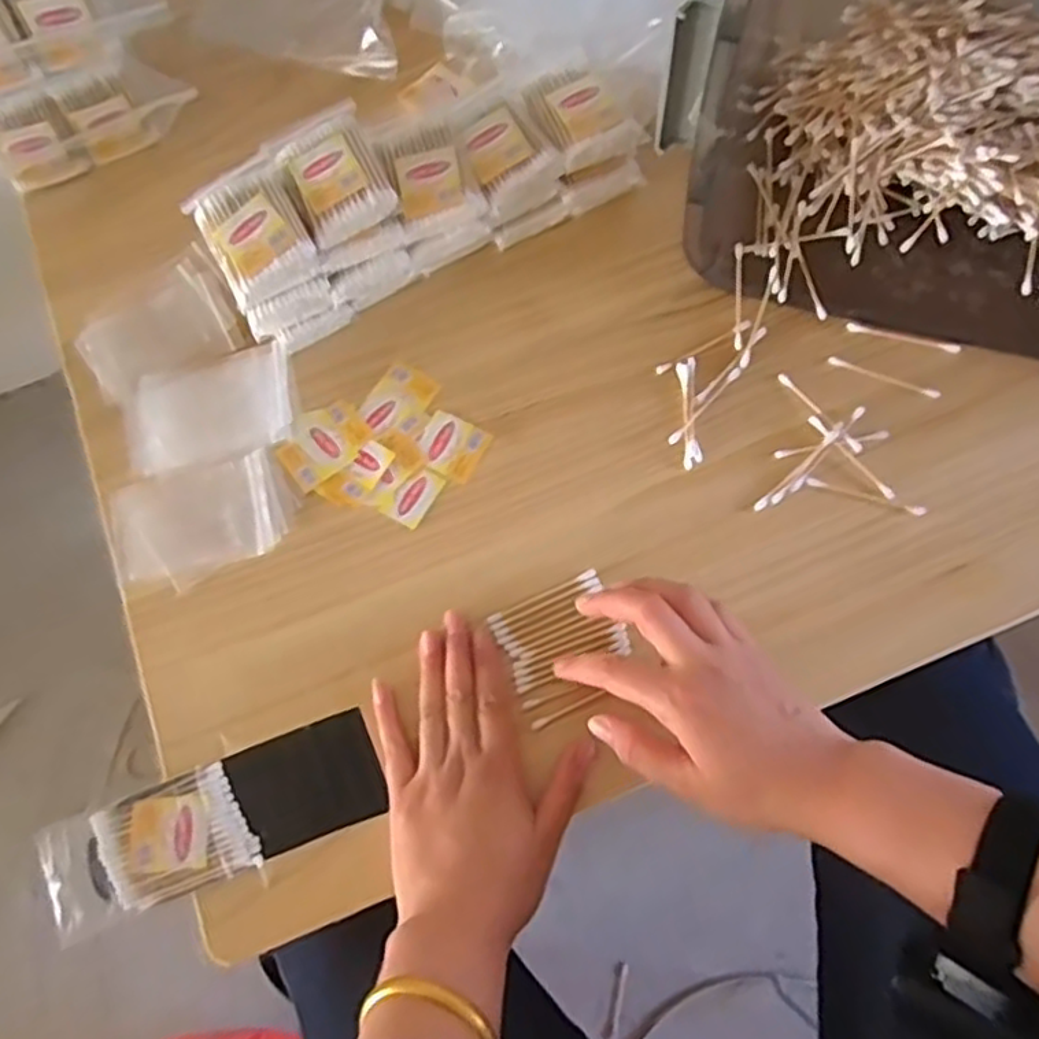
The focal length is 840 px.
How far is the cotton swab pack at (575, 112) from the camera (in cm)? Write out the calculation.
Opposite edges: (553, 69), (609, 161)
Actual span ≈ 7.1 cm
Apparent span = √((609 − 553)² + (161 − 69)²) = 108 px
Distance = focal length × actual span ÷ apparent span = 840 × 7.1 ÷ 108 = 55.2 cm
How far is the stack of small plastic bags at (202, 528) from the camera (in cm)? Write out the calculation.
Opposite edges: (112, 548), (294, 499)
Actual span ≈ 12.0 cm
Apparent span = √((294 − 112)² + (548 − 499)²) = 188 px
Distance = focal length × actual span ÷ apparent span = 840 × 12.0 ÷ 188 = 53.6 cm
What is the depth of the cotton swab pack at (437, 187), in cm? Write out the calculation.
Opposite edges: (405, 118), (445, 232)
Actual span ≈ 7.8 cm
Apparent span = √((445 − 405)² + (232 − 118)²) = 121 px
Distance = focal length × actual span ÷ apparent span = 840 × 7.8 ÷ 121 = 54.1 cm
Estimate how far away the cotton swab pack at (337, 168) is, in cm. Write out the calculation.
Opposite edges: (305, 122), (366, 231)
Actual span ≈ 7.9 cm
Apparent span = √((366 − 305)² + (231 − 122)²) = 125 px
Distance = focal length × actual span ÷ apparent span = 840 × 7.9 ÷ 125 = 53.1 cm
